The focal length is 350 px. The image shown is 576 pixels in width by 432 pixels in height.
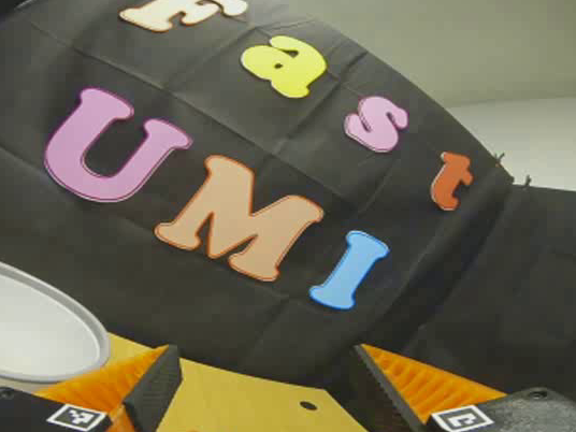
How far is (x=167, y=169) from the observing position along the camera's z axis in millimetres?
666

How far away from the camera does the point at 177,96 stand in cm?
65.9

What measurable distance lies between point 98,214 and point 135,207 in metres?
0.09

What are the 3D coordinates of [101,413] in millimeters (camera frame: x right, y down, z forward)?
(-50, 61, 67)

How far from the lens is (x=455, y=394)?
9.0 centimetres

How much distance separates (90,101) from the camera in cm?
61.6

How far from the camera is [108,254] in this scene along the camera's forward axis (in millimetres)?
653

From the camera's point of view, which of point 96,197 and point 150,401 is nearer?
point 150,401

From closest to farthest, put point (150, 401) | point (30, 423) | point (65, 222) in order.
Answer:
point (30, 423) → point (150, 401) → point (65, 222)

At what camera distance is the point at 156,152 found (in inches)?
25.59

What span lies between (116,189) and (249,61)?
0.43 m

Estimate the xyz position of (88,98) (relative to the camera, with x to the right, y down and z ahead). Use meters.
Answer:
(-0.436, -0.295, 0.615)

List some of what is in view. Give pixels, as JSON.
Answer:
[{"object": "wooden desktop", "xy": [284, 426]}]

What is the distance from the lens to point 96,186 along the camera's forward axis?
631 mm

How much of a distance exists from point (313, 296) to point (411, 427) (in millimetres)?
710

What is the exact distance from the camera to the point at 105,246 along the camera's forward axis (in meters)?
0.65

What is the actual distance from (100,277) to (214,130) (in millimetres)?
441

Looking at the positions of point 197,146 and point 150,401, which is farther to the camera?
point 197,146
